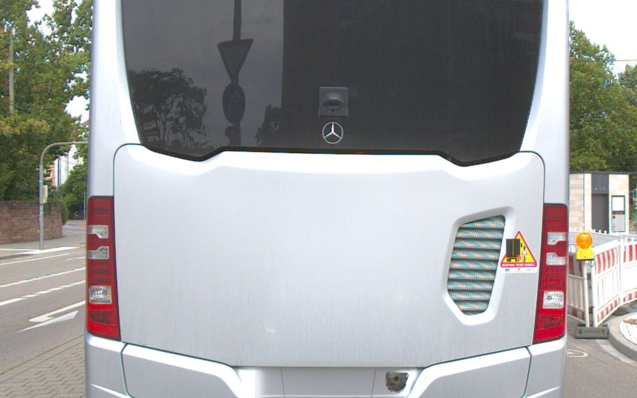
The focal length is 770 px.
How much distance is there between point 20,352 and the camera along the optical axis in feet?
29.5

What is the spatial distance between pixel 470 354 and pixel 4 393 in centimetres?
413

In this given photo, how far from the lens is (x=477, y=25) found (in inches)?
149

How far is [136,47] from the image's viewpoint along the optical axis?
3.95 metres

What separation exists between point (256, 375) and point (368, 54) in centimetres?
162

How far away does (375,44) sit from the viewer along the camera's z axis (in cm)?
381

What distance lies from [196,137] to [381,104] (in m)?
0.91

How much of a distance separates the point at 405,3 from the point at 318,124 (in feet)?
2.32

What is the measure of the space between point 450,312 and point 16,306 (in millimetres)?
12415

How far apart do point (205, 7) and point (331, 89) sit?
0.75 metres

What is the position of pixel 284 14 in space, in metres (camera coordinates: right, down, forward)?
(-0.16, -0.87, 3.85)

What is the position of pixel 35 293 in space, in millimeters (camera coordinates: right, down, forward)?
(-6111, 1942, 17135)

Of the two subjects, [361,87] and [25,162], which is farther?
[25,162]

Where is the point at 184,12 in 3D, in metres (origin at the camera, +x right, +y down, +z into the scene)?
(-0.66, -0.88, 3.88)

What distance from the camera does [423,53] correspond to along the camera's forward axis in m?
3.78

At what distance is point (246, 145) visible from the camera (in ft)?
12.7

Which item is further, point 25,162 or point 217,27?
point 25,162

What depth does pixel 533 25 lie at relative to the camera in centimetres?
381

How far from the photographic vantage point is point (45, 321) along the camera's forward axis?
11926mm

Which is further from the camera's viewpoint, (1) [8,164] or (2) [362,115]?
(1) [8,164]

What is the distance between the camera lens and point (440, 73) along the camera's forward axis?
12.5 feet
